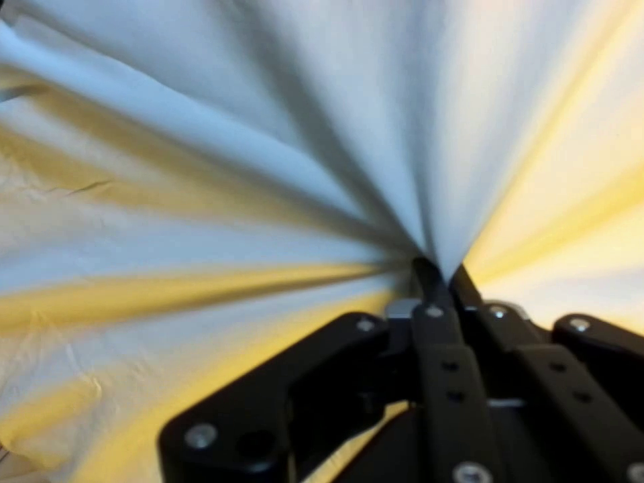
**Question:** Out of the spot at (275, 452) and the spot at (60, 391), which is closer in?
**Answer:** the spot at (275, 452)

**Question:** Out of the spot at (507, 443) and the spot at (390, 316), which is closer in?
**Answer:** the spot at (507, 443)

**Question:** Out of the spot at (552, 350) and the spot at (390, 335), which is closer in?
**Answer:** the spot at (552, 350)

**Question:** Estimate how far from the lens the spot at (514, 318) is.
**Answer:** about 12.3 cm

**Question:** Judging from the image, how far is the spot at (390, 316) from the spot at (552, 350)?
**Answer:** about 4.3 cm

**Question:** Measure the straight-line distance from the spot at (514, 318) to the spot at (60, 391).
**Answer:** about 15.0 cm

